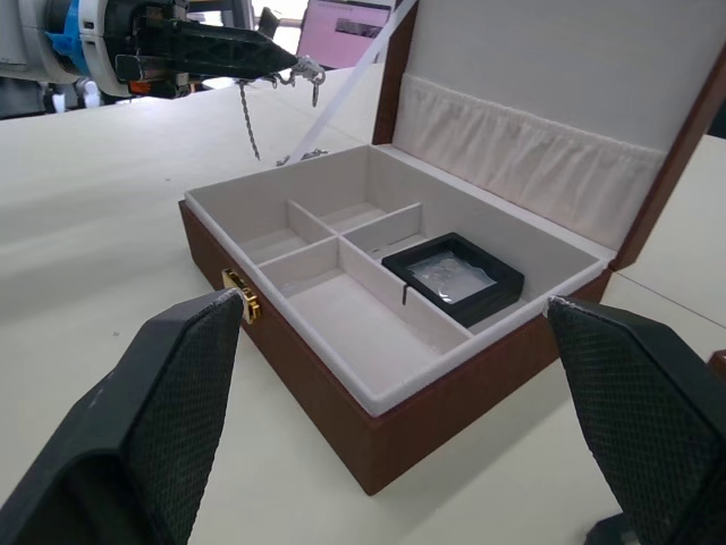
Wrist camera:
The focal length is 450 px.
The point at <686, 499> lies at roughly 6 centimeters from the camera.
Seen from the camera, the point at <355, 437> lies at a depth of 18 centimeters.
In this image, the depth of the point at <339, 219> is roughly 38 centimeters.
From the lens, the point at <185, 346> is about 7 centimeters away.
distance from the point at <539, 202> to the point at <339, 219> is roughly 16 centimeters
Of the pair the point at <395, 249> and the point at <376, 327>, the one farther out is the point at <395, 249>.
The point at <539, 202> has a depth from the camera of 29 centimeters.
